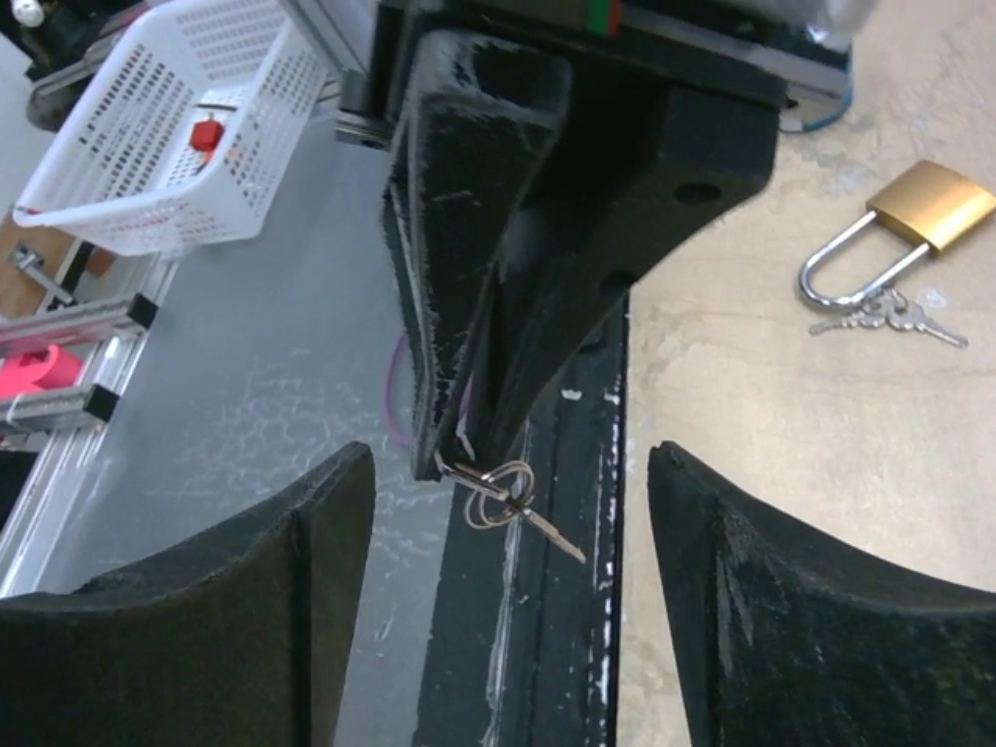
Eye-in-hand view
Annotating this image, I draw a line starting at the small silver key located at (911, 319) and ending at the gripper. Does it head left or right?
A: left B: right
A
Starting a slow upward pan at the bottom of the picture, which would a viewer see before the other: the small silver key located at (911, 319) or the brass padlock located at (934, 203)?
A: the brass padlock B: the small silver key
B
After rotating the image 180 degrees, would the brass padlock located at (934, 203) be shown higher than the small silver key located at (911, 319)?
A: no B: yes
A
